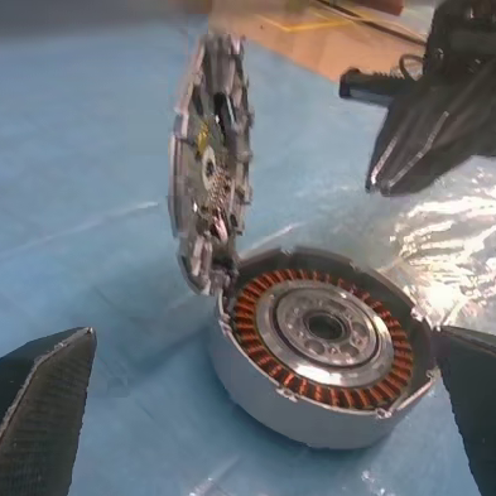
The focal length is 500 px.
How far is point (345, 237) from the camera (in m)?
0.325
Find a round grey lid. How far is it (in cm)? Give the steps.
Pixel: (210, 150)
Opposite edges: (208, 292), (212, 33)
Apparent span = sqrt((212 - 208)^2 + (292 - 33)^2) = 259 px
True span ≈ 8.8 cm
Depth = focal length * true span / apparent span = 500 * 8.8 / 259 = 17.0 cm
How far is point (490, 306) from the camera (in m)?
0.297
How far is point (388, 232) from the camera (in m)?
0.338
